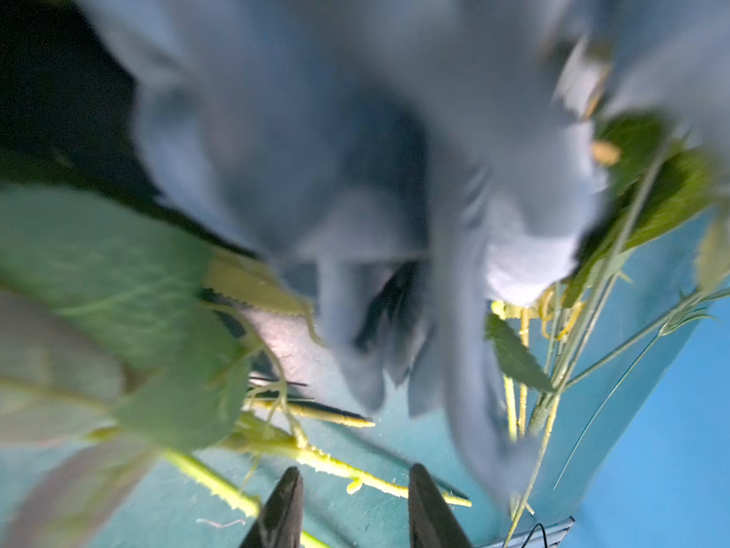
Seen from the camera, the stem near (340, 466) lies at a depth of 15.3 cm.
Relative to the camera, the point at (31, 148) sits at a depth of 6.7 cm.
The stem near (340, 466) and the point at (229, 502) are 5.4 cm apart.
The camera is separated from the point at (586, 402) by 30.4 cm.
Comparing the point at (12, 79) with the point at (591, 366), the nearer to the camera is the point at (12, 79).
